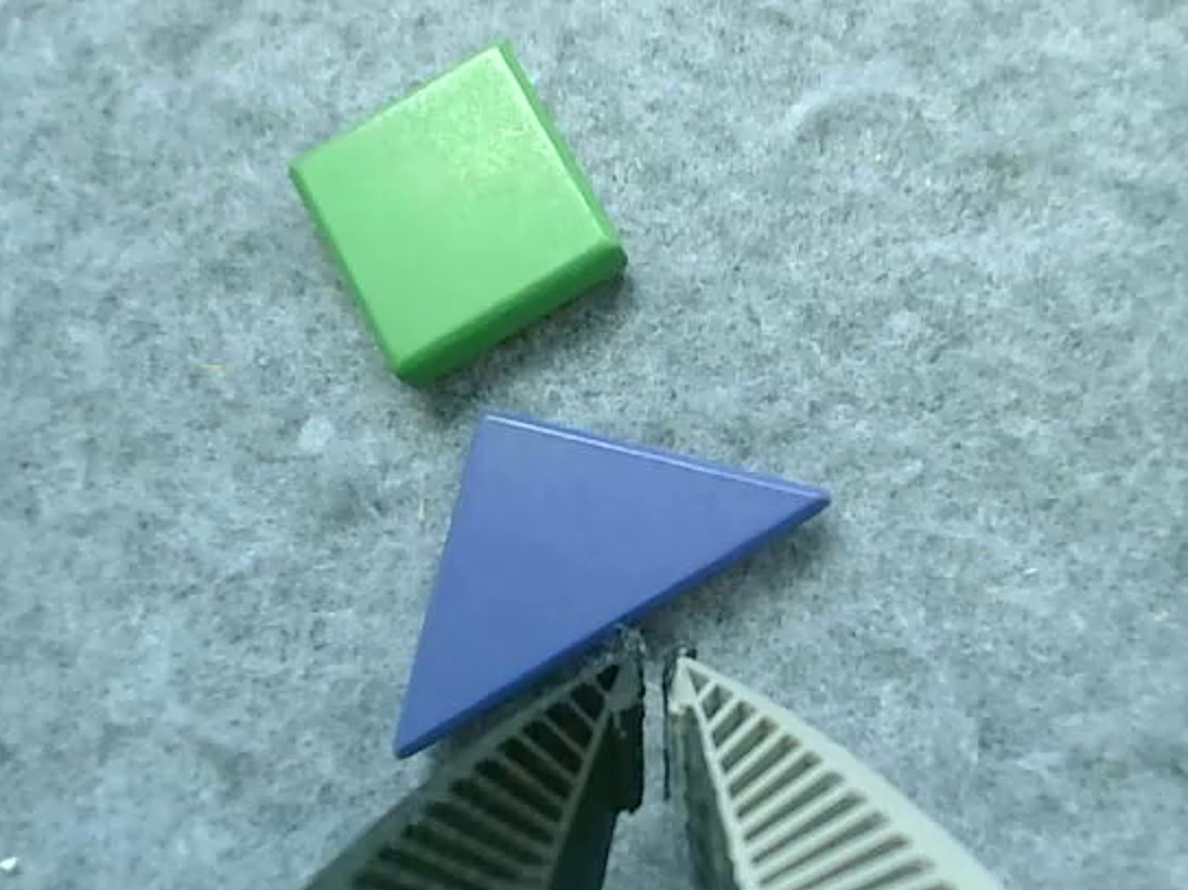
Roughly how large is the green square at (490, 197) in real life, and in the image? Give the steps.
Physical size ≈ 3.5 cm
Opposite edges: (348, 279), (570, 151)
Size in the image = √((570 − 348)² + (279 − 151)²) = 256 px
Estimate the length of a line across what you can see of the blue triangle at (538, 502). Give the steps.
Physical size ≈ 3.2 cm
Opposite edges: (487, 415), (613, 626)
Size in the image = √((613 − 487)² + (626 − 415)²) = 246 px
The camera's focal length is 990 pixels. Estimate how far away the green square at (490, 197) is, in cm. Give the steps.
Distance = focal length × physical size ÷ size in the image = 990 × 3.5 ÷ 256 = 13.5 cm
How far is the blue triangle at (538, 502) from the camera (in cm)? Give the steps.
Distance = focal length × physical size ÷ size in the image = 990 × 3.2 ÷ 246 = 12.9 cm
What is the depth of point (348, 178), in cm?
13.6
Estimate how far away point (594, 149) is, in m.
0.143
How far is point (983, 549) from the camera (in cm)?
13.2
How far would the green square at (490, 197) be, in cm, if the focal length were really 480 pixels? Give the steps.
Distance = focal length × physical size ÷ size in the image = 480 × 3.5 ÷ 256 = 6.6 cm
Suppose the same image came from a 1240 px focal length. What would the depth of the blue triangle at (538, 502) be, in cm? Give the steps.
Distance = focal length × physical size ÷ size in the image = 1240 × 3.2 ÷ 246 = 16.1 cm
